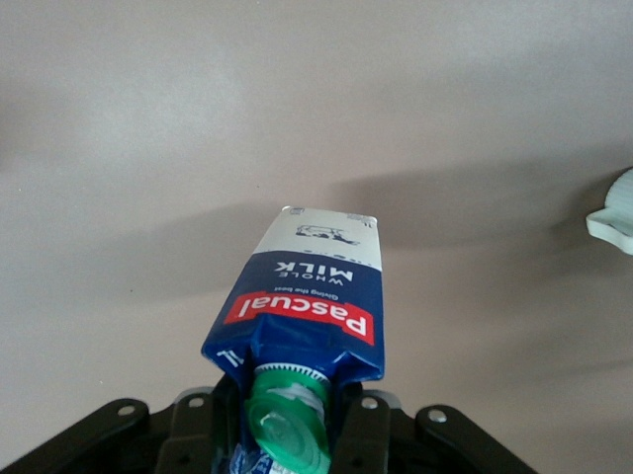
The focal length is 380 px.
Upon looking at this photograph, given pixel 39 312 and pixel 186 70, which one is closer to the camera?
pixel 186 70

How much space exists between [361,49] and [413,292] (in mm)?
268

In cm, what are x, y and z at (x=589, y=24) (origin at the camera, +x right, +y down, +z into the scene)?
(24.7, -19.9, 34.9)

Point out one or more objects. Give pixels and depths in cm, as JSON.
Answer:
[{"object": "green cap", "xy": [287, 426], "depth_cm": 11.9}]

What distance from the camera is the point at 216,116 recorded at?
38.6 centimetres

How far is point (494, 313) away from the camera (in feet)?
1.503

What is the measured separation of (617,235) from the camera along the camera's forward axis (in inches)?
14.37

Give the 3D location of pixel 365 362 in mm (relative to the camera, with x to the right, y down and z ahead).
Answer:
(15, 39, 124)

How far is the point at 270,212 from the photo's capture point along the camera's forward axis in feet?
1.380

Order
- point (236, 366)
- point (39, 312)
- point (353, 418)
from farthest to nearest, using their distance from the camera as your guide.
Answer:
1. point (39, 312)
2. point (236, 366)
3. point (353, 418)

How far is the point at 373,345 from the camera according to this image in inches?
5.16

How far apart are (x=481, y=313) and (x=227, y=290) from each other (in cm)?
30.4

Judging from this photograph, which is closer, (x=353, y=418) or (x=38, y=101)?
(x=353, y=418)

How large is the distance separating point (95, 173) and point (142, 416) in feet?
1.236

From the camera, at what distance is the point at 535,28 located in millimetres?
351

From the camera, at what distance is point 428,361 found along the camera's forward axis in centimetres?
48.5

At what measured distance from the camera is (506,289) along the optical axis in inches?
17.57

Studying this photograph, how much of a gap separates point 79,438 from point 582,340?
539 millimetres
